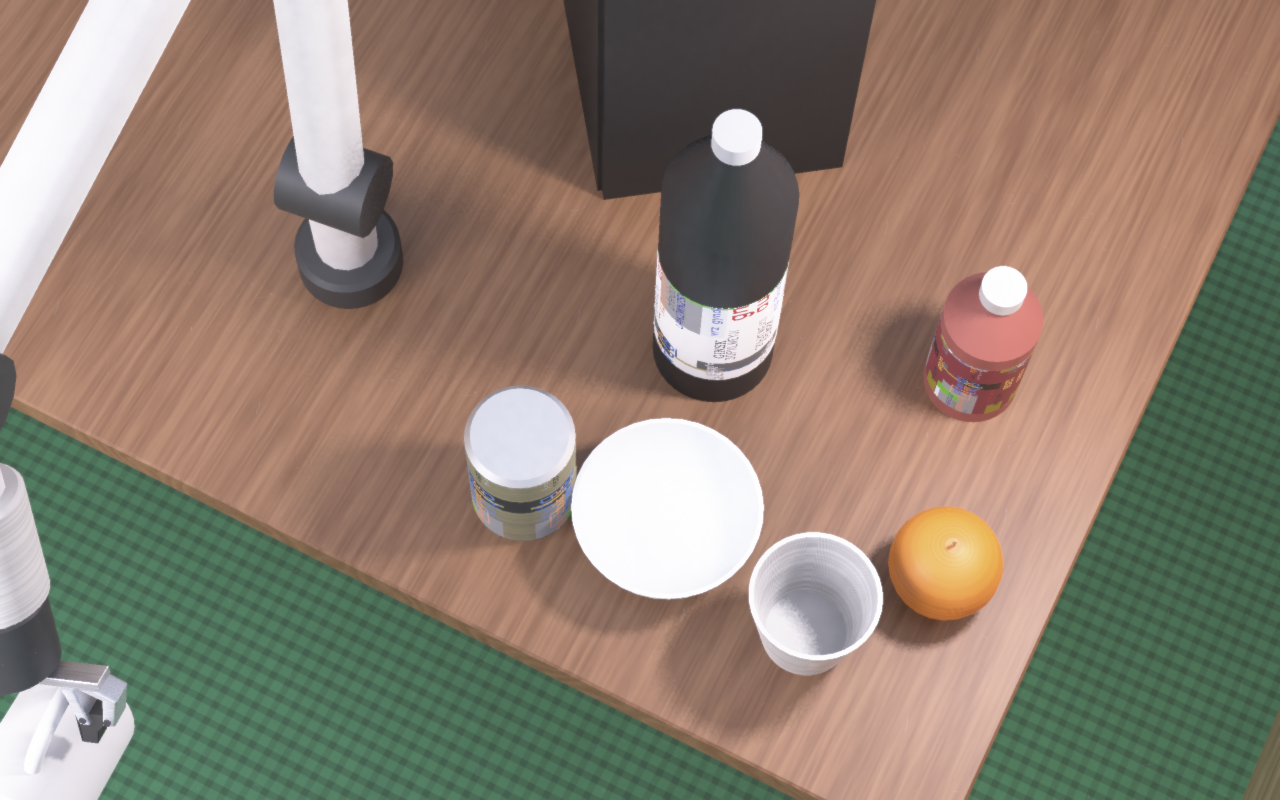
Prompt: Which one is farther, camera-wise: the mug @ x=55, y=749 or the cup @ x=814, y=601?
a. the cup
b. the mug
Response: a.

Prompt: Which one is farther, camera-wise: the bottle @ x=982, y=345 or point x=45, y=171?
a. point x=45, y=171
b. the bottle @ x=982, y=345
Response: b.

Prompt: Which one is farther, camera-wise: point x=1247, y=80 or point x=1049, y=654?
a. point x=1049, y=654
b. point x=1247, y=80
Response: a.

